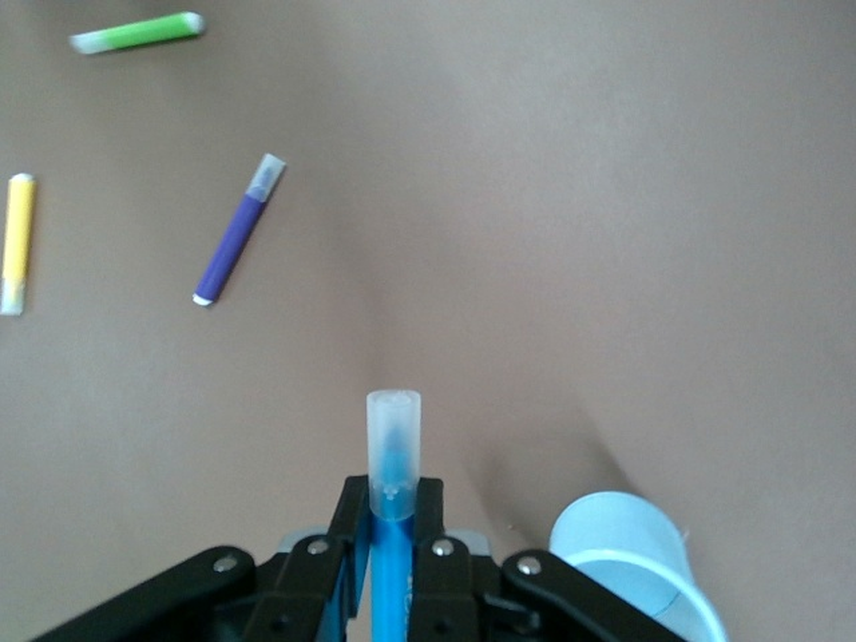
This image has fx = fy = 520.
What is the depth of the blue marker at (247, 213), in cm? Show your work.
Real size ≈ 13.0 cm
Endpoints: (201, 304), (276, 157)
Size in pixels = √((276 - 201)² + (304 - 157)²) = 165 px
Depth = focal length × real size / size in pixels = 520 × 13.0 / 165 = 41.0 cm
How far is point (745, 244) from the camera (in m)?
0.30
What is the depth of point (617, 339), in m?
0.32
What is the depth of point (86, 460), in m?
0.47
